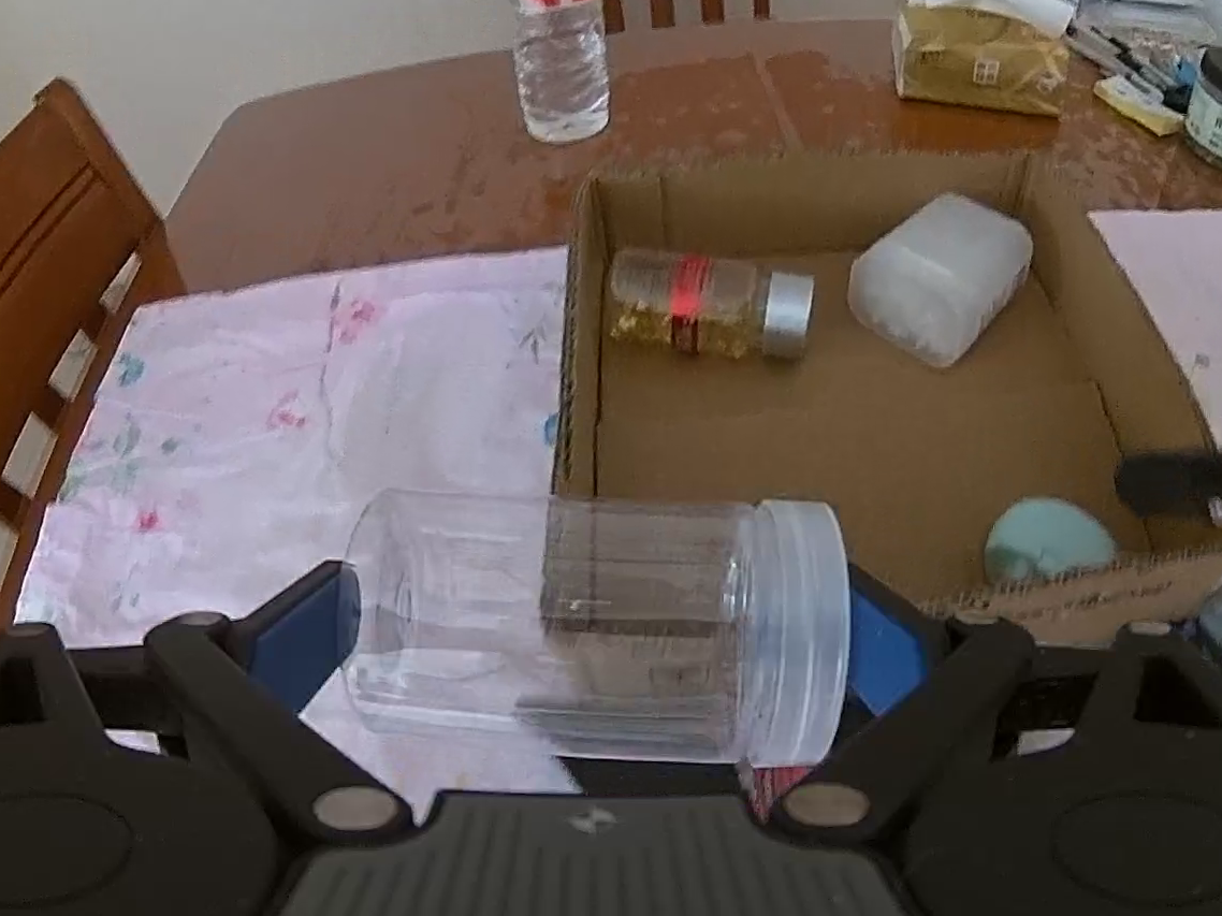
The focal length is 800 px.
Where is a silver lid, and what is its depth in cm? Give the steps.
Pixel: (788, 289)
Endpoints: (783, 358), (792, 274)
Size in pixels = sqrt((792 - 783)^2 + (358 - 274)^2) = 84 px
Physical size ≈ 3.8 cm
Depth = focal length * physical size / size in pixels = 800 * 3.8 / 84 = 36.2 cm
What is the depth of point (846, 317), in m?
0.389
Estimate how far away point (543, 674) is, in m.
0.125
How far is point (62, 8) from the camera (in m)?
1.136
